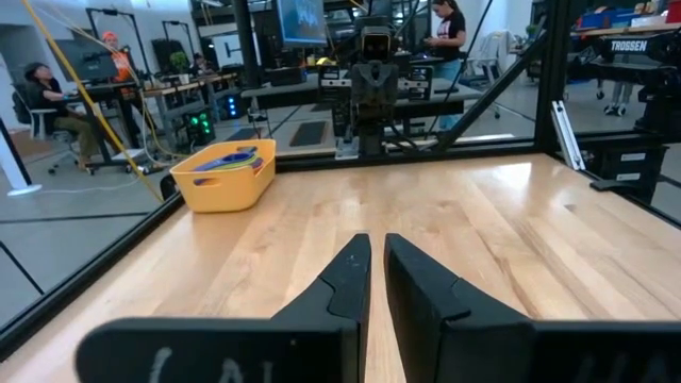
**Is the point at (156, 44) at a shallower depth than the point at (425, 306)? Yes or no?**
No.

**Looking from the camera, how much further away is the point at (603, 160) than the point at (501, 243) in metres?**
It's 0.299 meters deeper.

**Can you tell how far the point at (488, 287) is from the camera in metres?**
I'd say 0.347 meters.

